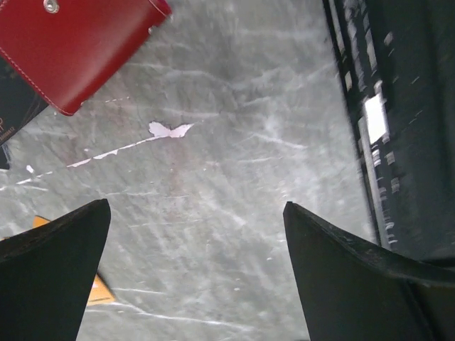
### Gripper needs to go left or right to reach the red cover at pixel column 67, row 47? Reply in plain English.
To line up with the red cover at pixel column 67, row 47, the gripper must shift left.

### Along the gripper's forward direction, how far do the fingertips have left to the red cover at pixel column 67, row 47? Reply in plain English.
In the gripper's forward direction, the gap from the tips to the red cover at pixel column 67, row 47 measures 10.7 centimeters.

